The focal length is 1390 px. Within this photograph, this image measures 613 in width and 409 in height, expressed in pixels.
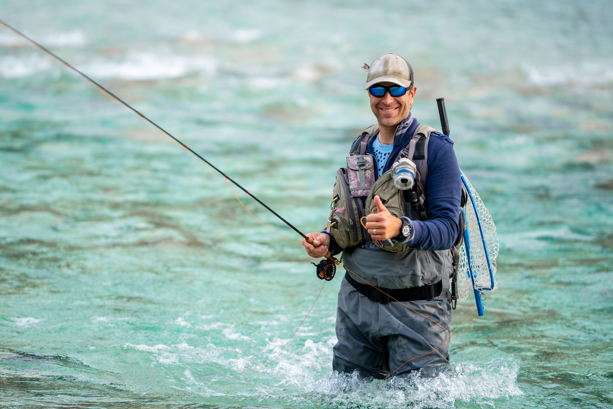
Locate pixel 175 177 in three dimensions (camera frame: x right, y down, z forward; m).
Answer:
(-1.92, -0.39, 20.40)

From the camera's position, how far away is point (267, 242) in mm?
16168

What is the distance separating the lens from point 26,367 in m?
9.17

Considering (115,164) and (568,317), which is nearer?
(568,317)

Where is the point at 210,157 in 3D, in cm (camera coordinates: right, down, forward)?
(-156, -77, 2270)

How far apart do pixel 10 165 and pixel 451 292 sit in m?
13.6

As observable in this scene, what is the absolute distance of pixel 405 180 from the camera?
270 inches

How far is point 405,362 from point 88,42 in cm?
3715

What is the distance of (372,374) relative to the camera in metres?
7.92

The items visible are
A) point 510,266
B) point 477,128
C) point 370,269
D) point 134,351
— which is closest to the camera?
point 370,269

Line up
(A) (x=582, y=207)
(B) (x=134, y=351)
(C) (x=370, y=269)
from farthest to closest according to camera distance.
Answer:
(A) (x=582, y=207) > (B) (x=134, y=351) > (C) (x=370, y=269)

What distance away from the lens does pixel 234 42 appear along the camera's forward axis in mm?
44374

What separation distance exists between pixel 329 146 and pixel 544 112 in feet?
26.5

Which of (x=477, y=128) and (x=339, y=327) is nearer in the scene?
(x=339, y=327)

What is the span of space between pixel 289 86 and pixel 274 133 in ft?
25.9

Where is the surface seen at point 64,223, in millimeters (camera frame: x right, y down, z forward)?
(-2813, 221, 16107)

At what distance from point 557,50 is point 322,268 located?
3873cm

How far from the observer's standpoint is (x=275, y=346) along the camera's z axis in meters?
10.6

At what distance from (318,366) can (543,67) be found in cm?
3193

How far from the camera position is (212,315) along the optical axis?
11844 millimetres

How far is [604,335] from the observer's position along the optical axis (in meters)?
11.3

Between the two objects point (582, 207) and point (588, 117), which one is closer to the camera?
point (582, 207)

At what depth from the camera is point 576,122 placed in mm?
29180
